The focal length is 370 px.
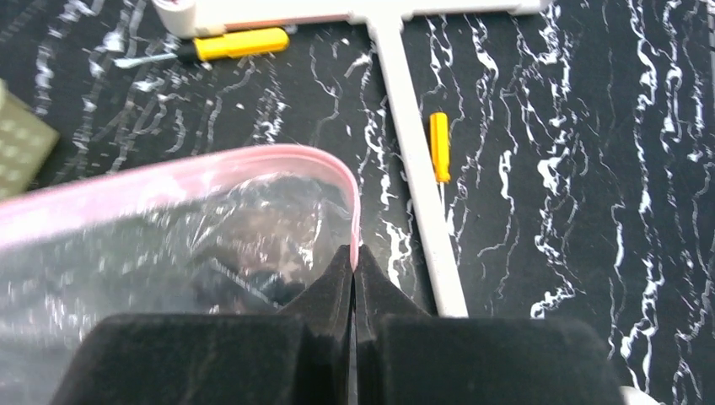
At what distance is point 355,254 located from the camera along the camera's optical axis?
13.3 centimetres

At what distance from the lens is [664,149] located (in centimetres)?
43.1

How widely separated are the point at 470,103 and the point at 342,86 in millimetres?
136

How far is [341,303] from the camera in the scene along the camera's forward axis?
3.53 inches

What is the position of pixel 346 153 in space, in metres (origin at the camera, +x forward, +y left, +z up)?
(0.348, 0.011, 0.050)

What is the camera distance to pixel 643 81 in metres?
0.44

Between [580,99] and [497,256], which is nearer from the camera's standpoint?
[497,256]

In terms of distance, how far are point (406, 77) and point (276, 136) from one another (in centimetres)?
13.4

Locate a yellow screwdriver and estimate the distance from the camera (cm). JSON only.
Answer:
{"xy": [240, 42], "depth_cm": 33.0}

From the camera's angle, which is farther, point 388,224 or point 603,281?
point 603,281

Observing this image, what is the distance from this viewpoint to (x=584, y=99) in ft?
1.38

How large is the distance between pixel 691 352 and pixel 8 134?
643 millimetres

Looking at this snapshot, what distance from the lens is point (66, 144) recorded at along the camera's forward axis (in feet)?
0.98

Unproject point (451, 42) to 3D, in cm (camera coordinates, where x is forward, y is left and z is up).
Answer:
(39.5, -10.1, 17.8)

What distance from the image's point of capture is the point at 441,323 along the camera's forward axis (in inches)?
1.36

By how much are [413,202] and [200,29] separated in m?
0.24

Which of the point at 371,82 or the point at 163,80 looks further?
the point at 371,82

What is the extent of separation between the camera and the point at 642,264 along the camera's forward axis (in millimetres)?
395

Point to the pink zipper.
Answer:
(211, 173)
